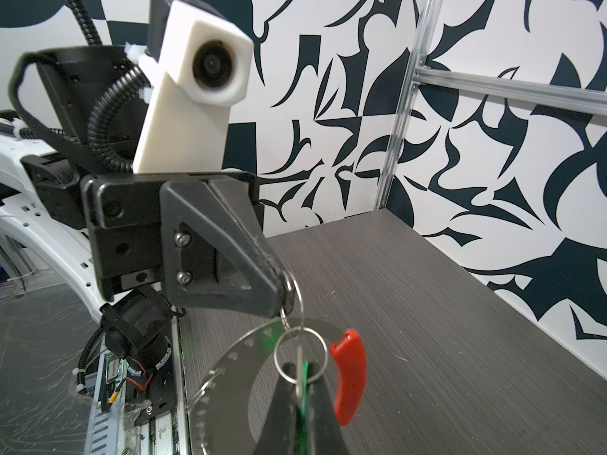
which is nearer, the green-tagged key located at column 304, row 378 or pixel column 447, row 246 green-tagged key located at column 304, row 378
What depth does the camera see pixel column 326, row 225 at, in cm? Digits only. 81.8
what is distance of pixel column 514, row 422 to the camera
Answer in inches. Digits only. 16.3
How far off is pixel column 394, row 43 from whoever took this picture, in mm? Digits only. 700
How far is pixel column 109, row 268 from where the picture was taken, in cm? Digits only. 12.9
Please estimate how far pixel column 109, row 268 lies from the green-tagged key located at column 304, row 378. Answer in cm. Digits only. 11.4
